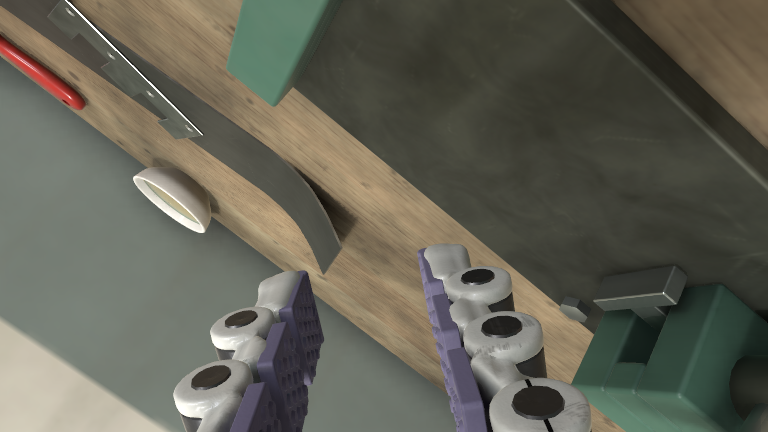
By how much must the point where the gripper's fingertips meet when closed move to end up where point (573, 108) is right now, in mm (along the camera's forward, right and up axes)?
(47, 66, 63)

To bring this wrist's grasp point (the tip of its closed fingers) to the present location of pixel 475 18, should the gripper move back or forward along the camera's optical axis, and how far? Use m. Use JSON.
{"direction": "forward", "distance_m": 0.040}

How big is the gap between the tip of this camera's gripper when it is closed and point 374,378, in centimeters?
55.6

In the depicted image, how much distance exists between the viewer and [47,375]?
565 millimetres

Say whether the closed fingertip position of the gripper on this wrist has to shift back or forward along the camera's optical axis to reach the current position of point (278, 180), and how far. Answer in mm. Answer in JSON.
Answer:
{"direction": "forward", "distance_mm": 286}

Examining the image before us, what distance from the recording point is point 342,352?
2.206 ft

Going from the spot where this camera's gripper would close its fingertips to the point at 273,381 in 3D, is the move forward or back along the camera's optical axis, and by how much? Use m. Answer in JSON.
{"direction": "back", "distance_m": 0.028}

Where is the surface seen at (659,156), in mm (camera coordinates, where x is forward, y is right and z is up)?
(190, 89, 19)

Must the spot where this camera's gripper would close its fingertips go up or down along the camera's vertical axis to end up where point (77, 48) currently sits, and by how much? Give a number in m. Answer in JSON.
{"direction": "up", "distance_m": 0.156}

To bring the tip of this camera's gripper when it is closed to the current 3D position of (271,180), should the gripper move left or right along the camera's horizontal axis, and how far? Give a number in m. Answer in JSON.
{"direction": "left", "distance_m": 0.081}

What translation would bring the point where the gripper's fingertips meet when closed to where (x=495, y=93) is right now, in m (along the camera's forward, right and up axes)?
(0.063, 0.043, 0.072)

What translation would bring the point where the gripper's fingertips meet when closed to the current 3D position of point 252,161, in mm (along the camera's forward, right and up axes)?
(287, -93, 68)

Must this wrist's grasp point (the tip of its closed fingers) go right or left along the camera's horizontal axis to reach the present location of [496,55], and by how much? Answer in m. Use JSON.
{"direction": "right", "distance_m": 0.041}

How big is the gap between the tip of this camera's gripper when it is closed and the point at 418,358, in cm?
51.1

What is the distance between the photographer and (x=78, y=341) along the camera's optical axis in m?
0.580

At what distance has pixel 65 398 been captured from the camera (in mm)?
566

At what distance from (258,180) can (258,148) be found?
5.8cm

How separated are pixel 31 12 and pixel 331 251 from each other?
291mm

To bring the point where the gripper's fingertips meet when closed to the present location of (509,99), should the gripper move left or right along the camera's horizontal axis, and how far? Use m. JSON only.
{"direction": "right", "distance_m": 0.048}

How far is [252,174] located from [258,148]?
0.054 m
